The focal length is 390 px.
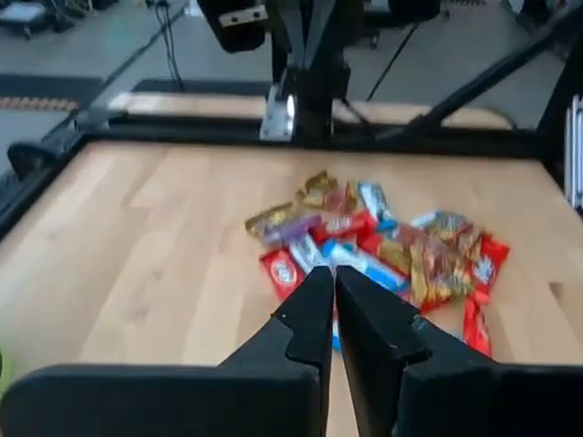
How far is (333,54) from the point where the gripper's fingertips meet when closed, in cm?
24.4

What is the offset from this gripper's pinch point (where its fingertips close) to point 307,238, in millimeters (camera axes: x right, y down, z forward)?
(7, 3, 347)

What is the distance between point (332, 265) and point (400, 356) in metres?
0.36

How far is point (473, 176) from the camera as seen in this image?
0.58 meters

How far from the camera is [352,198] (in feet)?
1.72

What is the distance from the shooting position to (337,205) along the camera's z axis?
1.672 ft

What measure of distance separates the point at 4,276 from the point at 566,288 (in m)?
0.61

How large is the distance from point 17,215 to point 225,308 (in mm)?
308

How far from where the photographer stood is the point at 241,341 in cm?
37.1

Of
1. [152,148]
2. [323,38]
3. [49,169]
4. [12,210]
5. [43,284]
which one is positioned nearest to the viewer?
[323,38]

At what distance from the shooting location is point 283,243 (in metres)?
0.45

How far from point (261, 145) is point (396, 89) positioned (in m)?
2.40

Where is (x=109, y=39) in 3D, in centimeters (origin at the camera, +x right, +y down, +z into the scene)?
(-165.5, -163.3, 359.5)

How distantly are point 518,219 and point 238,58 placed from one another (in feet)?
10.13

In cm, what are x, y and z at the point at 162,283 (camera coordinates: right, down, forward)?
(-13.9, 7.0, 42.3)

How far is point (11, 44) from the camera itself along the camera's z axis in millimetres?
3470

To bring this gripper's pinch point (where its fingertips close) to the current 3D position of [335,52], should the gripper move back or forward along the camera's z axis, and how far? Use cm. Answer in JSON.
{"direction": "forward", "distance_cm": 19.6}

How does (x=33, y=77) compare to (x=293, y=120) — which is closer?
(x=293, y=120)

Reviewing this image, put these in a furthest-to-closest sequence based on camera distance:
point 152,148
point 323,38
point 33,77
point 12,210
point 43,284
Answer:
1. point 33,77
2. point 152,148
3. point 12,210
4. point 43,284
5. point 323,38

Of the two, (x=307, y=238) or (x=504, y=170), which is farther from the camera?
(x=504, y=170)

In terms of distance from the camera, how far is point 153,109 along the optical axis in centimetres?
69.7

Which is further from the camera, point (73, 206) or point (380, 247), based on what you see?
point (73, 206)

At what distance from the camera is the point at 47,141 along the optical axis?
59.3cm

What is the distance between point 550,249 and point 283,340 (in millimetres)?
507

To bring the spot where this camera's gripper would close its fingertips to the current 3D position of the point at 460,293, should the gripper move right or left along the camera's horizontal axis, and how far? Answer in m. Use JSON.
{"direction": "right", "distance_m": 0.159}

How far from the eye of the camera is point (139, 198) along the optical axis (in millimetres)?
531

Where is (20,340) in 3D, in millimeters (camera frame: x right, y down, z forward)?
(-256, 115, 369)
